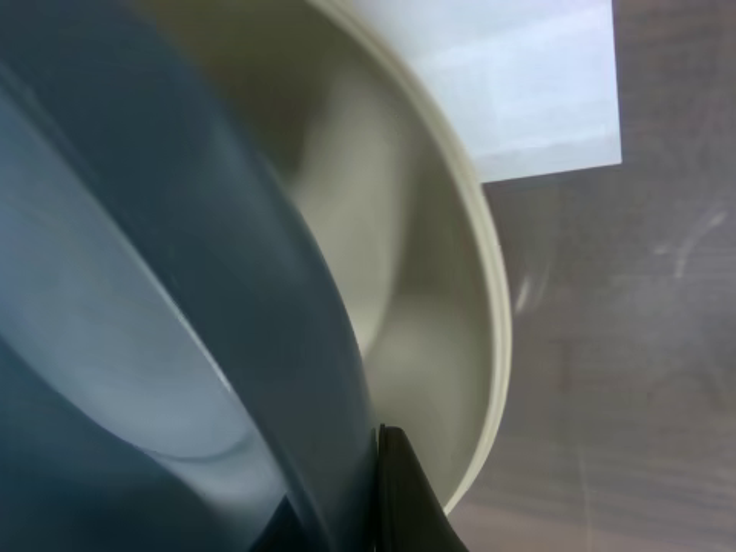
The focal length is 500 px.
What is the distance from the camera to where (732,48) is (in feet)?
0.420

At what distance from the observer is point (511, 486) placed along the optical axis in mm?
203

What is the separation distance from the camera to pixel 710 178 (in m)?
0.140

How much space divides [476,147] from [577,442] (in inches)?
4.42

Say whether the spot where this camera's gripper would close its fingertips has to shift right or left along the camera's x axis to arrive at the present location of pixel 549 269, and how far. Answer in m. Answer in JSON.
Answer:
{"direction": "right", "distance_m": 0.064}

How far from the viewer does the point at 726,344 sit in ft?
0.500

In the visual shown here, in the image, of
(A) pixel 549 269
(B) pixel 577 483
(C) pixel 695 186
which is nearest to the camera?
(C) pixel 695 186

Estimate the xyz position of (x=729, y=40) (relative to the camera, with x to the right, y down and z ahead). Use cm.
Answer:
(9.1, -5.9, 12.8)

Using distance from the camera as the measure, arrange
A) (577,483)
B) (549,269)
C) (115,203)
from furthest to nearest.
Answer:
(577,483) > (549,269) > (115,203)

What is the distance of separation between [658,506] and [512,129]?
14.2 centimetres

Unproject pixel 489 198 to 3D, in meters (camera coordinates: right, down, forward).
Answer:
(0.040, -0.026, 0.166)

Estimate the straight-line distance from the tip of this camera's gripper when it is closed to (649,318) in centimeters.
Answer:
11.4

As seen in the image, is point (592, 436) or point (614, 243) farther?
point (592, 436)

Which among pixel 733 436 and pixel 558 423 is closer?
pixel 733 436

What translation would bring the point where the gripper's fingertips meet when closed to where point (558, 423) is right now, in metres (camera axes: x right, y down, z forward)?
(0.074, 0.020, 0.090)

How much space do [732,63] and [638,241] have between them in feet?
0.167

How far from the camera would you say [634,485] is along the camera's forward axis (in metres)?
0.180

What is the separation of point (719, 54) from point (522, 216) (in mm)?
65

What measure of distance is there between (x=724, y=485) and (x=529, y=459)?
61mm

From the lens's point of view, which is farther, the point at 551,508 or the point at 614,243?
the point at 551,508

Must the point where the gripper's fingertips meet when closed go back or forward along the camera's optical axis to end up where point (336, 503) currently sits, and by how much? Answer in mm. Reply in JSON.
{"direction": "back", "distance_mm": 30}

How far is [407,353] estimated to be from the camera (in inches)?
7.04

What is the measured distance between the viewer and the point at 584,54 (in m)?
0.140

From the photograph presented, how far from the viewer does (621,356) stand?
16.7cm

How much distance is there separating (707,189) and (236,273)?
0.139m

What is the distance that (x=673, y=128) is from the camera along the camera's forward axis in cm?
13.9

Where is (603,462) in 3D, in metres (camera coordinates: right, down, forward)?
(0.085, 0.067, 0.182)
